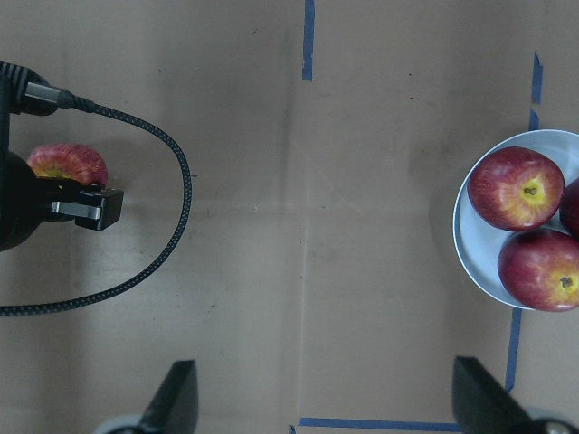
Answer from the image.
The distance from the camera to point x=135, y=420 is 46 centimeters.
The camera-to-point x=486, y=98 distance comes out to 43 centimeters.
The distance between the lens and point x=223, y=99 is 43 centimeters.
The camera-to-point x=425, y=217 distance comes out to 44 centimeters.
